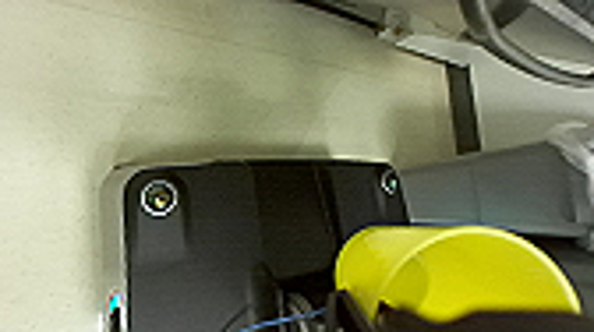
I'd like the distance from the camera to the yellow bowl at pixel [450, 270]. 16.8cm
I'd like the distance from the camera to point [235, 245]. 55.7cm
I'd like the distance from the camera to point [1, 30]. 67.4cm
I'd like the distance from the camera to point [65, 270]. 67.6cm
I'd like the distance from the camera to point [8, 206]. 64.4cm
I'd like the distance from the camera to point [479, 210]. 94.5cm
